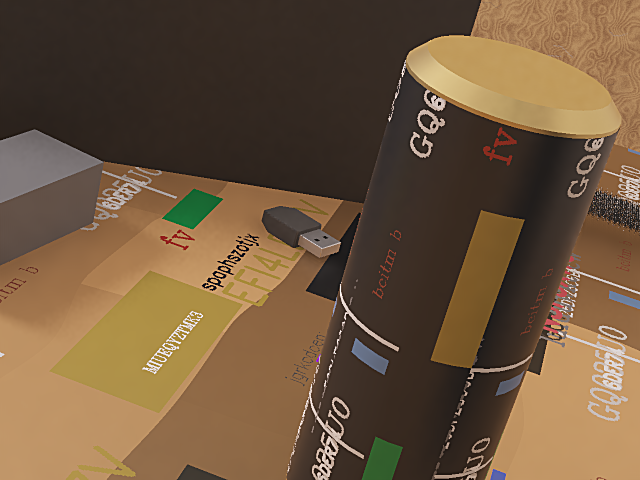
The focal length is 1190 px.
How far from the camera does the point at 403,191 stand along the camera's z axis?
0.915ft

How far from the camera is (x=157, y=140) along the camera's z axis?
1.637 feet

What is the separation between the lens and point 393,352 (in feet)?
0.953

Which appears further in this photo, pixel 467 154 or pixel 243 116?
pixel 243 116

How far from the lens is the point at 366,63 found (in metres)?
0.496

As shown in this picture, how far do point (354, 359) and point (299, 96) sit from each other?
0.720 ft

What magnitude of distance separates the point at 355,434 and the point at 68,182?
17.0cm

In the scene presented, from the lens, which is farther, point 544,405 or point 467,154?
point 544,405

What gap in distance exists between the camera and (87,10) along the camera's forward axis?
46.9cm

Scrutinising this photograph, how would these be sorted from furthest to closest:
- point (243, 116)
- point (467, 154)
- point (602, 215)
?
point (602, 215), point (243, 116), point (467, 154)

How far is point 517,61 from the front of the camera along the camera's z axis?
28.9cm

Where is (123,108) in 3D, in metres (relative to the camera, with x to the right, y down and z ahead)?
(-0.081, -0.054, 0.490)

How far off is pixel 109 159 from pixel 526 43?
56.9 centimetres

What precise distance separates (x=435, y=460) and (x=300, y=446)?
1.63 inches

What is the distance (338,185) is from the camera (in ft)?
1.709

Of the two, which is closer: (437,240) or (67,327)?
(437,240)

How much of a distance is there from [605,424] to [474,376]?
5.46 inches

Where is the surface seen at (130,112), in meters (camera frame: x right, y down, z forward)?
(-0.078, -0.053, 0.491)

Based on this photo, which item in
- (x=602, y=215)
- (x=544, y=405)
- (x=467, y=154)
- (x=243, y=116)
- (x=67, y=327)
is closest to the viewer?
(x=467, y=154)

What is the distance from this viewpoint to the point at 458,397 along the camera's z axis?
293mm

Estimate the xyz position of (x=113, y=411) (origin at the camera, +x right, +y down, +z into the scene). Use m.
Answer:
(-0.061, 0.050, 0.351)

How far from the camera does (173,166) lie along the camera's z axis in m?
0.506

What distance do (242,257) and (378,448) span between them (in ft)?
0.546
